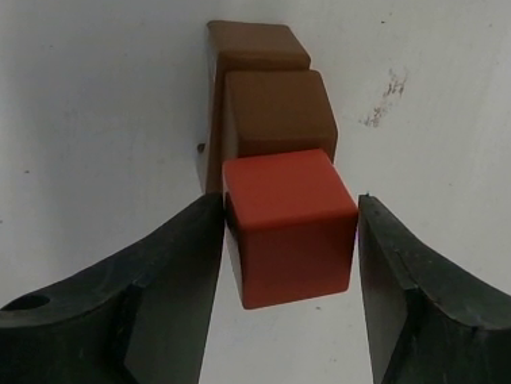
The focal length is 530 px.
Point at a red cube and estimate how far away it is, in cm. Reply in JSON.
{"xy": [292, 210], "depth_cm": 12.6}
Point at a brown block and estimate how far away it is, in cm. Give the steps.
Pixel: (277, 111)
Endpoints: (225, 115), (333, 116)
Span in pixels = sqrt((333 - 225)**2 + (116 - 115)**2) = 108 px
Actual span ~ 3.1 cm
Distance from the camera = focal length * actual span / span in pixels = 530 * 3.1 / 108 = 15.2 cm
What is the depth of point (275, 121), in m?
0.150
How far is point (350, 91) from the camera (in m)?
0.212
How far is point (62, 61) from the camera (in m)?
0.174
